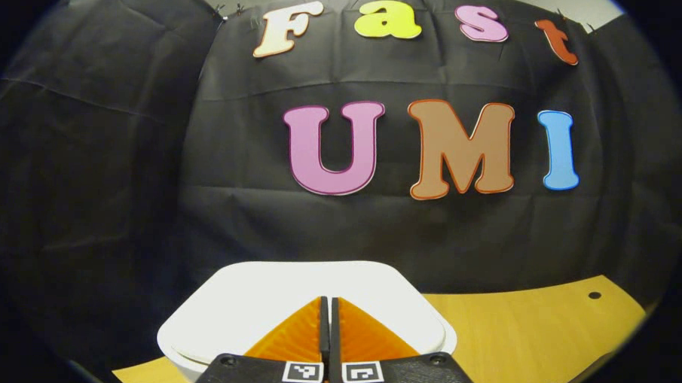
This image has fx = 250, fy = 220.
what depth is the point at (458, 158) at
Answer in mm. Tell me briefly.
About 589 mm.

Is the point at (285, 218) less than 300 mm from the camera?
no

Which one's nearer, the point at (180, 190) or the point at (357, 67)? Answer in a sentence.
The point at (357, 67) is closest.

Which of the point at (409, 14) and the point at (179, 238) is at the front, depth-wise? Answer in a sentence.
The point at (409, 14) is closer to the camera.

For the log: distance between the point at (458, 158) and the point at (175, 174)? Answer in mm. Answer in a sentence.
That's roughly 907 mm.

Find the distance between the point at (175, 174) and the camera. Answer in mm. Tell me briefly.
Roughly 692 mm.

